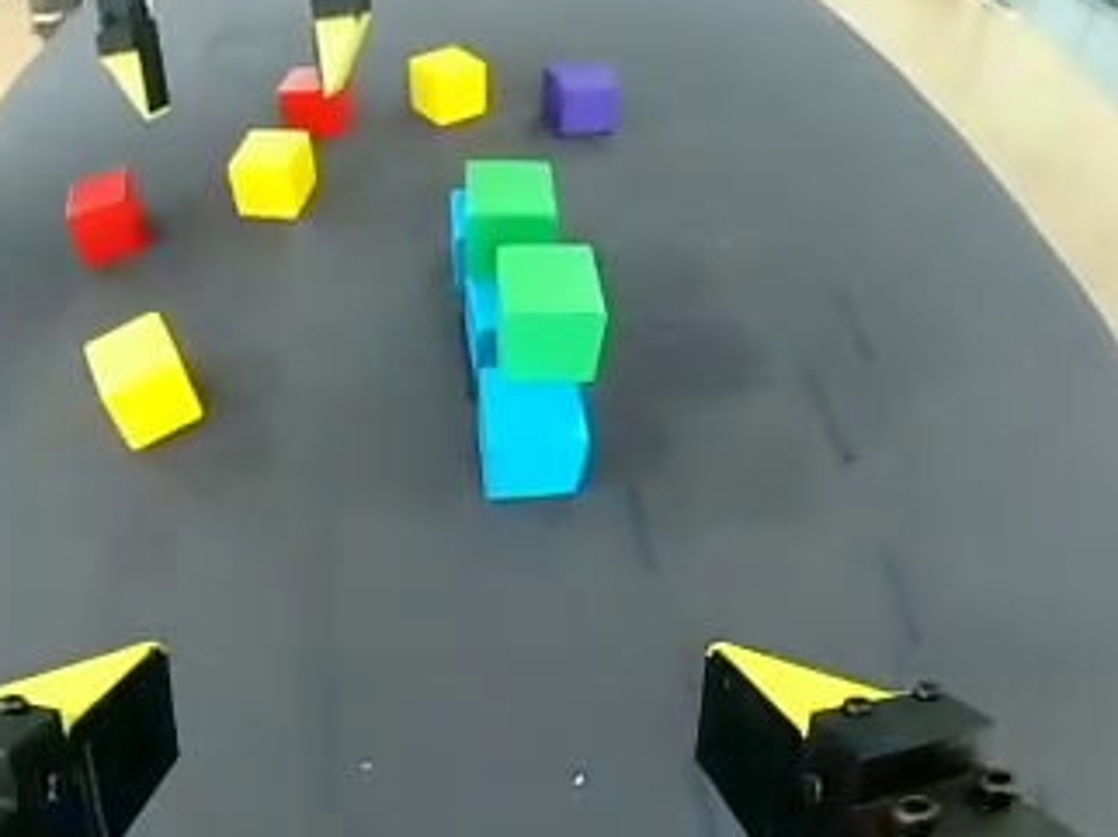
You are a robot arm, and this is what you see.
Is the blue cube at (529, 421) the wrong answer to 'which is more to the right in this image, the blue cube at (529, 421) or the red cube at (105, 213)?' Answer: no
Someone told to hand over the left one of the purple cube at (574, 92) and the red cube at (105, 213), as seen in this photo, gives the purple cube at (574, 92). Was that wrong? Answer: yes
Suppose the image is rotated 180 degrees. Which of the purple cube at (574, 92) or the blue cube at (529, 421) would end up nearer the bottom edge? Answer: the purple cube
